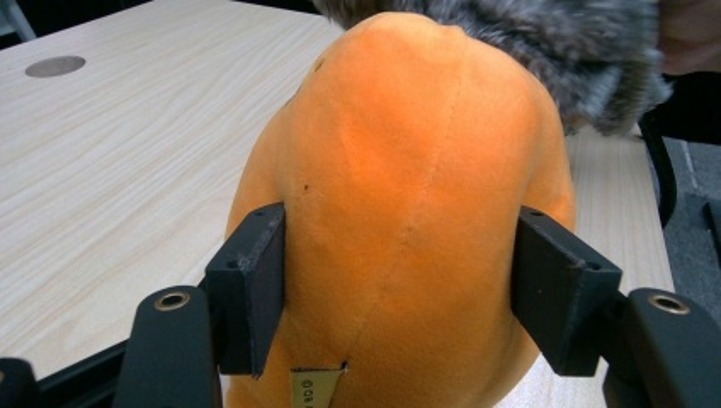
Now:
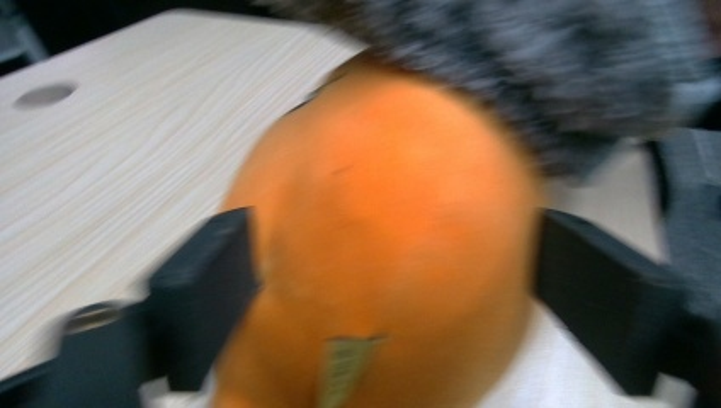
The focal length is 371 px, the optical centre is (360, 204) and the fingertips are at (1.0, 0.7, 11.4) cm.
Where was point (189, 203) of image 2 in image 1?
[207, 175]
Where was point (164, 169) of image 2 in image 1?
[180, 142]
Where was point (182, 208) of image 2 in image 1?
[200, 180]
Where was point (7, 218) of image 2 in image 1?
[24, 181]
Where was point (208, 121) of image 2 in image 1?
[223, 99]
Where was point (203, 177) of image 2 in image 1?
[219, 152]
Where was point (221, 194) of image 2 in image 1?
[238, 172]
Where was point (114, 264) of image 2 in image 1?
[134, 230]
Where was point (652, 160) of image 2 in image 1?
[648, 153]
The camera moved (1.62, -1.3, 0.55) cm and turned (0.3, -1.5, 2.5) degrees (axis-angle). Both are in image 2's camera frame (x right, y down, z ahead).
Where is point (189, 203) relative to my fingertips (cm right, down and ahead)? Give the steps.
In image 1: (207, 175)
Lens distortion: small
Without the rotation = (207, 175) rotated by (-0.3, 1.5, -2.5) degrees = (217, 184)
Shift in x = 217 - 189 = 28 px
Pixels from centre = 217 - 360 = -143 px
Depth = (focal length * move right - pixels from centre * move ahead) / shift = (371 * 1.62 - (-143) * 0.55) / 28 = (601.02 - (-78.65)) / 28 = 679.67 / 28 = 24.3 cm
Right of the camera = (x - centre x) * depth / focal length = (189 - 360) * 24.3 / 371 = -11.2 cm
Down from the camera = (y - centre y) * depth / focal length = (203 - 204) * 24.3 / 371 = -0.1 cm
Offset = (right, down, depth) - fingertips = (-11.2, -0.1, 24.3) - (1.0, 0.7, 11.4) = (-12.2, -0.8, 12.9) cm
Between the fingers? no
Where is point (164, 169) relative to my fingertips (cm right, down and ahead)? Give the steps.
In image 1: (180, 142)
Lens distortion: small
Without the rotation = (180, 142) rotated by (-0.3, 1.5, -2.5) degrees = (190, 152)
Shift in x = 190 - 164 = 26 px
Pixels from centre = 190 - 360 = -170 px
Depth = (focal length * move right - pixels from centre * move ahead) / shift = (371 * 1.62 - (-170) * 0.55) / 26 = (601.02 - (-93.5)) / 26 = 694.52 / 26 = 26.7 cm
Right of the camera ≈ -14.3 cm
Down from the camera ≈ -2.6 cm
Offset = (right, down, depth) - fingertips = (-14.3, -2.6, 26.7) - (1.0, 0.7, 11.4) = (-15.3, -3.3, 15.3) cm
Between the fingers? no
